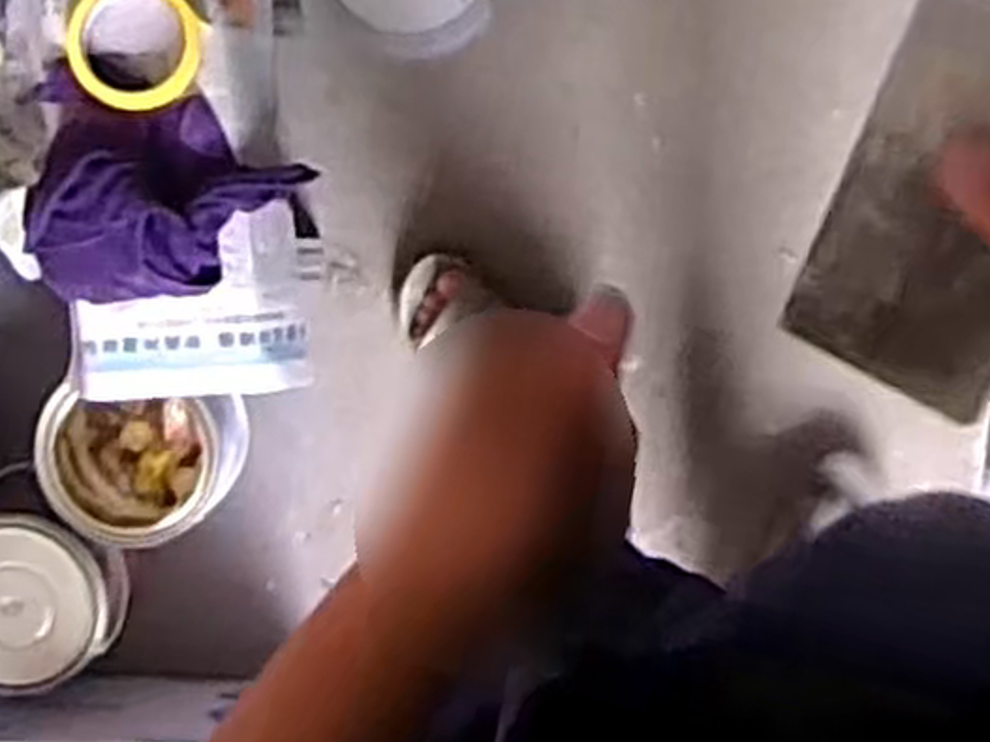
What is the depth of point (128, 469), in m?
1.175
